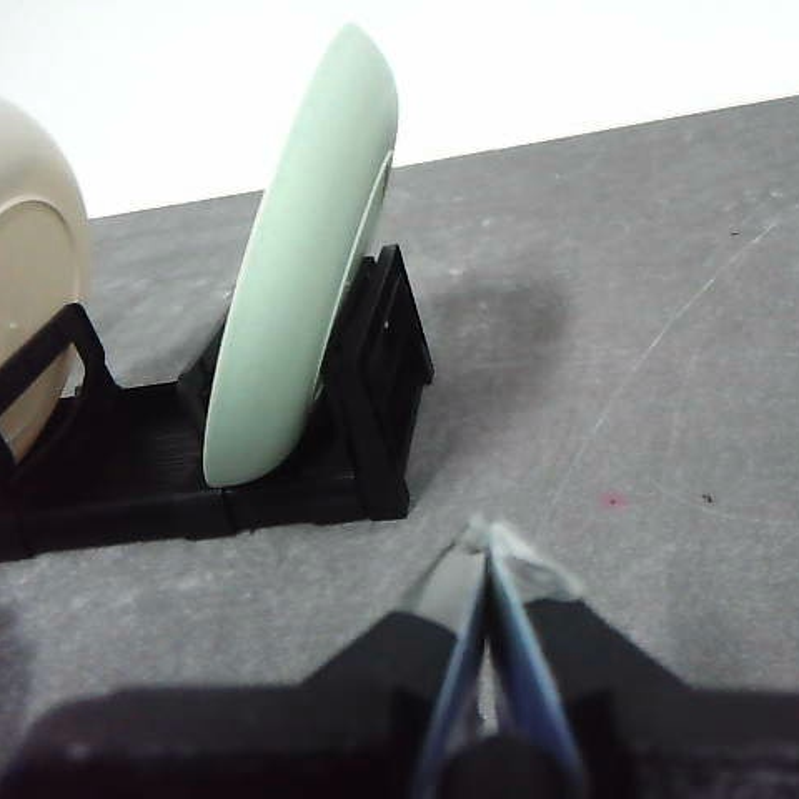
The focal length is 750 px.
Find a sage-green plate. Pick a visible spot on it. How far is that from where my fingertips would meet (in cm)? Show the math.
Where the fingertips would meet: at (488, 541), depth ≈ 13.4 cm
Sage-green plate: at (302, 250), depth ≈ 23.5 cm
Forward = object depth - fingertip depth = 23.5 - 13.4 = 10.1 cm
Right of the fingertips ≈ -5.9 cm
Down from the fingertips ≈ -7.2 cm
Straight-line distance = sqrt(forward^2 + right^2 + down^2) = sqrt(10.1^2 + (-5.9)^2 + (-7.2)^2) = 13.7 cm
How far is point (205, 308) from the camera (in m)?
0.562
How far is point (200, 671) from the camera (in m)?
0.277
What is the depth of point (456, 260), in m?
0.542
